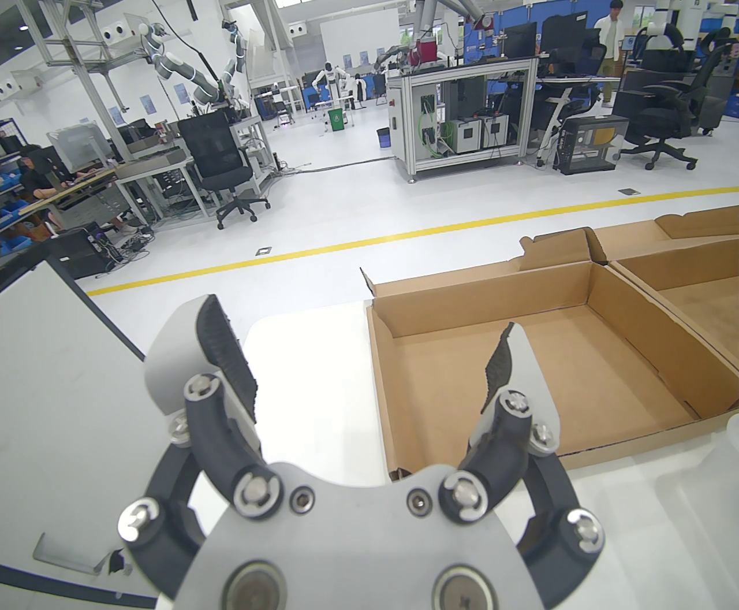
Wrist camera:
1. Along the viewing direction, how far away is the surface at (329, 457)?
31 cm
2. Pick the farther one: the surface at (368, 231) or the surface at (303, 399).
the surface at (368, 231)
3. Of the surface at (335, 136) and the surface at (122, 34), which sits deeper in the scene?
the surface at (335, 136)
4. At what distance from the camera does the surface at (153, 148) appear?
333 cm
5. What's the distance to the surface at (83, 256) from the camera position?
267 cm
